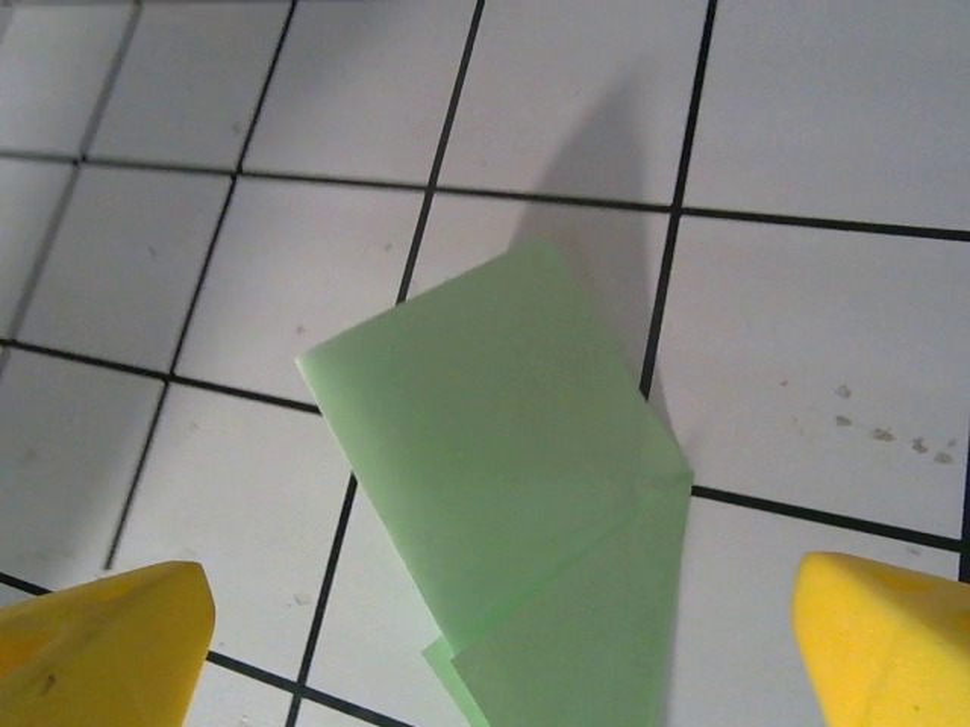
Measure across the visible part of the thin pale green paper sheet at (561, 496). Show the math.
Actual size ≈ 9.8 cm
Opposite edges: (406, 564), (677, 446)
Size in pixels = √((677 - 406)² + (564 - 446)²) = 296 px
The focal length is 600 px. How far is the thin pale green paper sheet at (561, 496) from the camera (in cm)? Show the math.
Distance from the camera = focal length · actual size / size in pixels = 600 · 9.8 / 296 = 19.9 cm
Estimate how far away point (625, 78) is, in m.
0.241
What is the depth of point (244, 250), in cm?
26.8
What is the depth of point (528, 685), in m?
0.179
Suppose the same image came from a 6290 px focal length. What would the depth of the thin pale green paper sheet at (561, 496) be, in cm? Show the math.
Distance from the camera = focal length · actual size / size in pixels = 6290 · 9.8 / 296 = 208.3 cm
